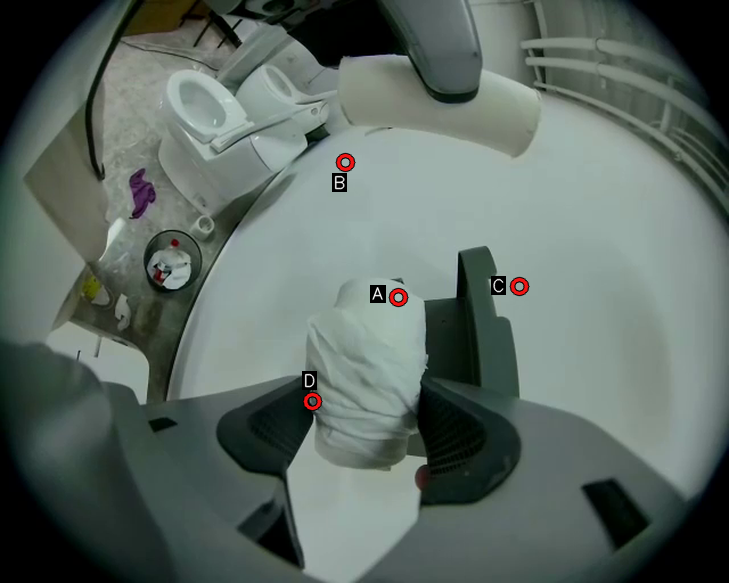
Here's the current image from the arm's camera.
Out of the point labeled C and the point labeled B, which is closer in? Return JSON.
{"estimate": "point labeled C"}
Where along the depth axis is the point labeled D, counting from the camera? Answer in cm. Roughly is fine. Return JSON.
{"estimate_cm": 6}
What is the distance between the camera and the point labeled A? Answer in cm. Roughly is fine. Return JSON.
{"estimate_cm": 7}
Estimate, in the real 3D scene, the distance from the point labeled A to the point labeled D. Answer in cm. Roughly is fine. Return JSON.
{"estimate_cm": 6}
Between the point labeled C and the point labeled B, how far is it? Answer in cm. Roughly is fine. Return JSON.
{"estimate_cm": 71}
